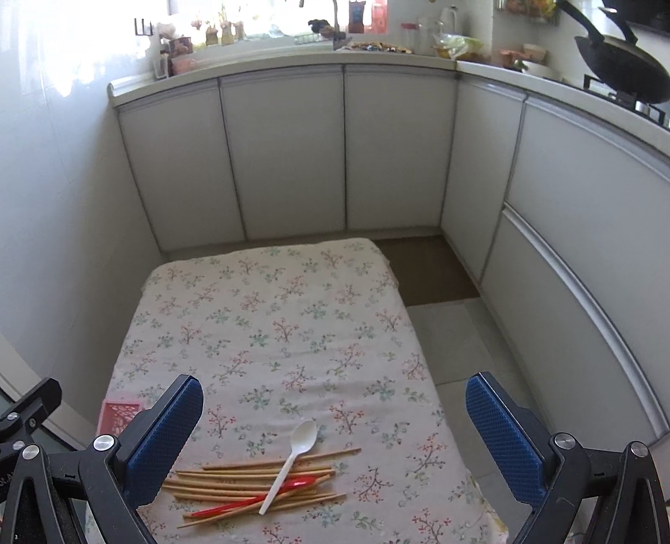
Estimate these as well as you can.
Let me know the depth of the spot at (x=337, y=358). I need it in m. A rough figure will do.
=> It's about 0.52 m away.
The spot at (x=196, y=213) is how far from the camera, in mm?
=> I'd estimate 1057 mm.
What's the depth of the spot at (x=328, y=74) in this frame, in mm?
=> 802 mm, roughly.
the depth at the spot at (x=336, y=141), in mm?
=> Roughly 952 mm.
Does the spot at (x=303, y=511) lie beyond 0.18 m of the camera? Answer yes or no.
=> Yes
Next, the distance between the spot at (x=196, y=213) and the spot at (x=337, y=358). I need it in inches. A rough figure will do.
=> About 33 in, straight-line.
